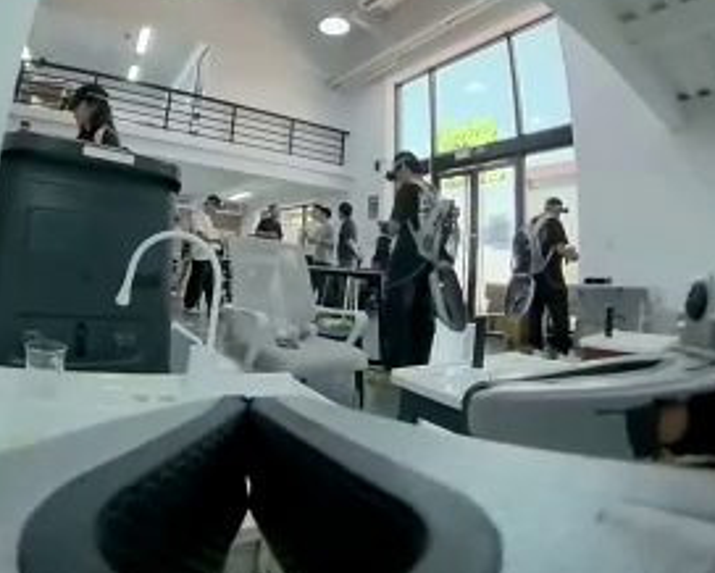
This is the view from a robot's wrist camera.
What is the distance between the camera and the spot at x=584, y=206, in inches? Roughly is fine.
Around 179 in
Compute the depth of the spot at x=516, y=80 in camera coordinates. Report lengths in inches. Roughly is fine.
Around 207 in
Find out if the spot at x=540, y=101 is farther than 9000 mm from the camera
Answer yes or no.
No
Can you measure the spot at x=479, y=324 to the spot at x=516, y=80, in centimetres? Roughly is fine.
Around 520 cm
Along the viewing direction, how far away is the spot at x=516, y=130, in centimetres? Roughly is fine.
Around 539 cm
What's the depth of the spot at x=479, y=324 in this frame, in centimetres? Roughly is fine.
Around 144 cm
